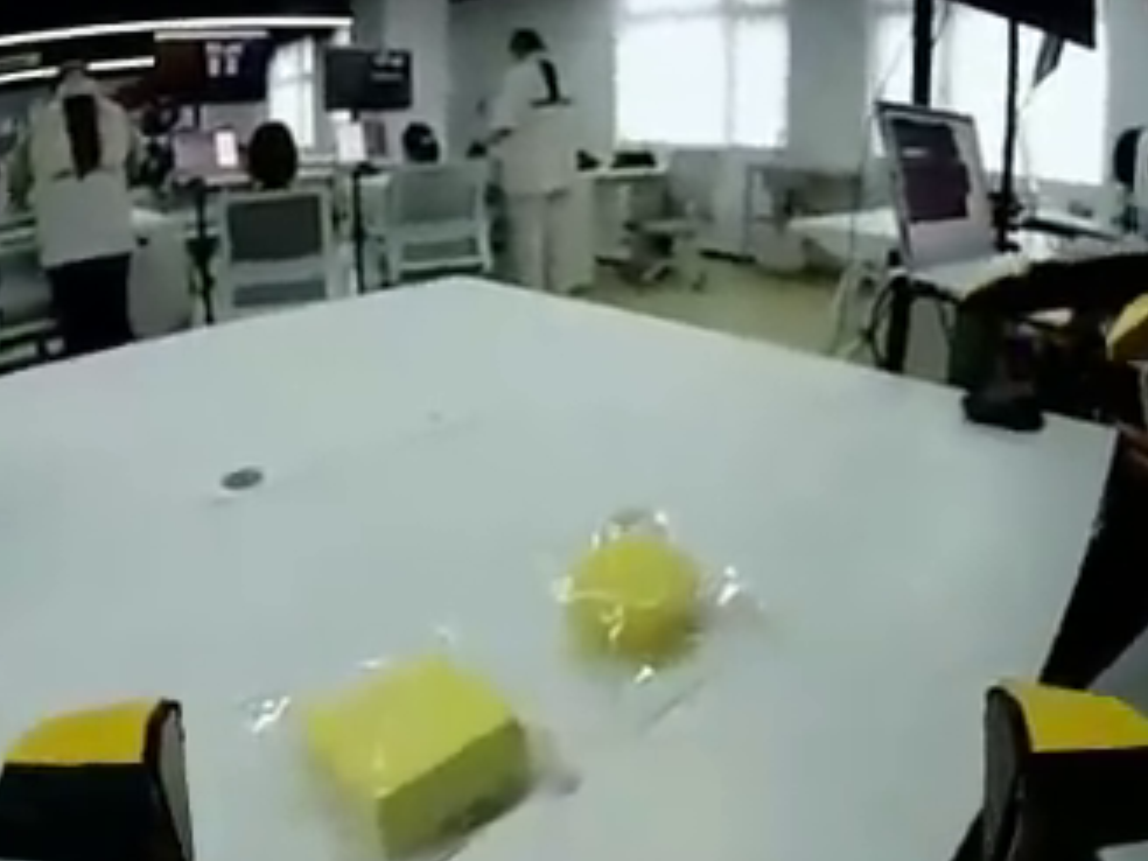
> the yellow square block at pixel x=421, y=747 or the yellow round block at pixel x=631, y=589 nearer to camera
yellow square block
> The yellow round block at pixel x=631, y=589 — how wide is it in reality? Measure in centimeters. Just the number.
7.4
